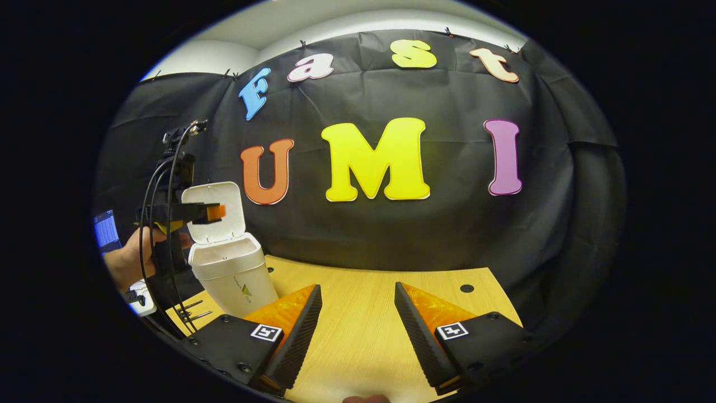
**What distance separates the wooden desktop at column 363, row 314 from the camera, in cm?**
~46.3 centimeters.

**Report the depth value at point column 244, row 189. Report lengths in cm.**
~75.6 centimeters.

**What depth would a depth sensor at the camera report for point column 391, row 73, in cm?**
~51.9 centimeters.

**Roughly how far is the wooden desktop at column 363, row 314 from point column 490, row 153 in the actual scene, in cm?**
~73.2 centimeters.

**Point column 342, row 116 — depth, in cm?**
~59.2 centimeters.

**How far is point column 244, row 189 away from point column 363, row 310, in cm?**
~80.1 centimeters.

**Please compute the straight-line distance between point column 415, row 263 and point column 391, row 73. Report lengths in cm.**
~88.4 centimeters.

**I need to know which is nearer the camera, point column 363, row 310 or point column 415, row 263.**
Point column 363, row 310.

